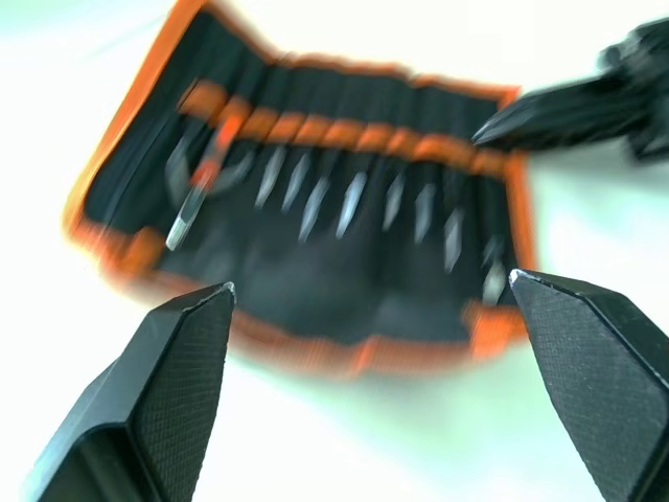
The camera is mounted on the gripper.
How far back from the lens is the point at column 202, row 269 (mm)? 176
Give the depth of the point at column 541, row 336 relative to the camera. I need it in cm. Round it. 9
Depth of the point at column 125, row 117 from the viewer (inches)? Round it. 8
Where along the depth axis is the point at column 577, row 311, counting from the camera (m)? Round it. 0.08
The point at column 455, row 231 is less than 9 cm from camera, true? No.
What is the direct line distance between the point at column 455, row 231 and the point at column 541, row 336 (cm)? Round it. 11
